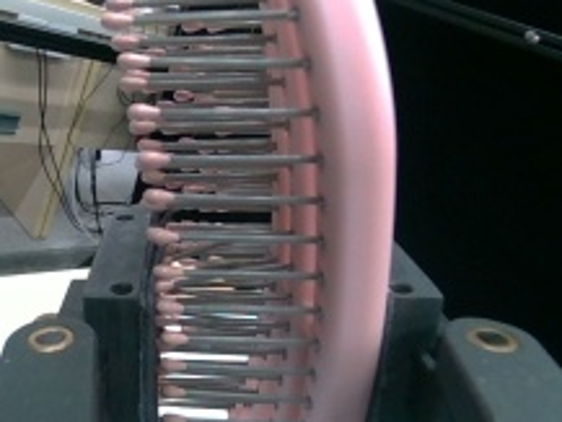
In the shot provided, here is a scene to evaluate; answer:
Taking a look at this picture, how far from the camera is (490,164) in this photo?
1.172 meters

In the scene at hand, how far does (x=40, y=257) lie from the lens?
5.216 feet

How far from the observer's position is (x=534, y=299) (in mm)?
1128

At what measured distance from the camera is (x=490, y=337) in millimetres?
82

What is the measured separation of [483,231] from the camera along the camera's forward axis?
3.891ft

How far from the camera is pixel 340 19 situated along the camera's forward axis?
0.070 metres

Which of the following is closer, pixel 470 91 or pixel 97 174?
pixel 470 91

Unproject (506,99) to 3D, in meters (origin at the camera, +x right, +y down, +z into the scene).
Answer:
(0.411, -0.208, 1.145)

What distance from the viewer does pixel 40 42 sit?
3.375 feet

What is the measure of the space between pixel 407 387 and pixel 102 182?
199.8 cm

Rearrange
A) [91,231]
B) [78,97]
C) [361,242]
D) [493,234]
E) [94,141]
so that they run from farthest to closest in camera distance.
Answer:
[91,231]
[94,141]
[78,97]
[493,234]
[361,242]

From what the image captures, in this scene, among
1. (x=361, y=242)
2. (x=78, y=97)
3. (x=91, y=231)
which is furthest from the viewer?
(x=91, y=231)

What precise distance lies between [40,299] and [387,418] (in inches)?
18.29

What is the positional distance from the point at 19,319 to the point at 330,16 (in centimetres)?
45.3

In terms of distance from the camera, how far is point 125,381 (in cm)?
7.9

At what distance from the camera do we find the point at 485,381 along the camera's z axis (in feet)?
0.235

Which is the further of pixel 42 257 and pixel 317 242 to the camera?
pixel 42 257

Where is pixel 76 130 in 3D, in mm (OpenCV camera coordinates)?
(-603, -239, 1580)

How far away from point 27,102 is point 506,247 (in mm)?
1190

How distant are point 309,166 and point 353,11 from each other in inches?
0.77

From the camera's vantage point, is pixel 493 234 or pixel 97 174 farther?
pixel 97 174

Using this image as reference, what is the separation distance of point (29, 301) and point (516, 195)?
941mm

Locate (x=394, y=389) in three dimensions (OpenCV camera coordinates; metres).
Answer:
(0.016, 0.026, 0.086)
